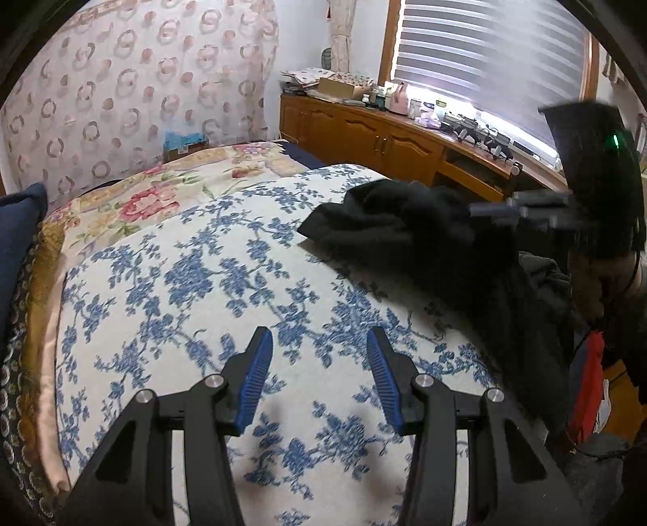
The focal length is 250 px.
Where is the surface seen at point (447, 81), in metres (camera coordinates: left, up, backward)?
(-0.866, 1.281, -1.169)

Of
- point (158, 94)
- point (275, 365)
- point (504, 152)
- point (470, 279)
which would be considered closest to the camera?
point (275, 365)

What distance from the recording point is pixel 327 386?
16.0cm

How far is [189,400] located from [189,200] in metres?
0.928

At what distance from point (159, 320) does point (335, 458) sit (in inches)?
6.83

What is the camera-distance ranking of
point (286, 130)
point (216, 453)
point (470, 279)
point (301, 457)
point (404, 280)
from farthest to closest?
point (286, 130), point (404, 280), point (470, 279), point (301, 457), point (216, 453)

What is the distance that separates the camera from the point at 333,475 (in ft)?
0.378

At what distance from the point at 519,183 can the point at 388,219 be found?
679mm

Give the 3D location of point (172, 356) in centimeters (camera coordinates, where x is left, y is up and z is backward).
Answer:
(11.4, -6.7, -15.7)

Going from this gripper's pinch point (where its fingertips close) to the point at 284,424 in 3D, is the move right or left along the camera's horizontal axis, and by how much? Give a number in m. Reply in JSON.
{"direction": "left", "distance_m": 0.023}

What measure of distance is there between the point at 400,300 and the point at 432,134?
4.049ft

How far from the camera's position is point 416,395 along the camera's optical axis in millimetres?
78

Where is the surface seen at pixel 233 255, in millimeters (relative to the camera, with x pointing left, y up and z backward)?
(89, 13, -241)

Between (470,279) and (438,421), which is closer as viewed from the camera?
(438,421)

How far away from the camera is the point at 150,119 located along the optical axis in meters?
1.234

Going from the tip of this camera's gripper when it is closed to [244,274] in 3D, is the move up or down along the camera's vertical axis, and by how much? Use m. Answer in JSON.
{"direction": "up", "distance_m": 0.030}

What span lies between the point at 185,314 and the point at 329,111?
177.6 cm

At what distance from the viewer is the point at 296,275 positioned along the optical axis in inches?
9.14

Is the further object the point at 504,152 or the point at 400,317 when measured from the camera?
the point at 504,152

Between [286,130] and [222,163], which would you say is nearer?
[222,163]

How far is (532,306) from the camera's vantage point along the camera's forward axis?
151mm

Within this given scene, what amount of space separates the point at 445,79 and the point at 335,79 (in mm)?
800

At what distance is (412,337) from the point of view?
0.196 m

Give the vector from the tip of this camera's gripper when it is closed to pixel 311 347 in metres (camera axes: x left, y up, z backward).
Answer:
(0.007, -0.025, -0.051)

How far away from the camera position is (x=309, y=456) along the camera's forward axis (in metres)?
0.124

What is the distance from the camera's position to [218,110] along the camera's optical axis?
1532mm

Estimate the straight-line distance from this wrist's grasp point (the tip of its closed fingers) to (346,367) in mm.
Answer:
59
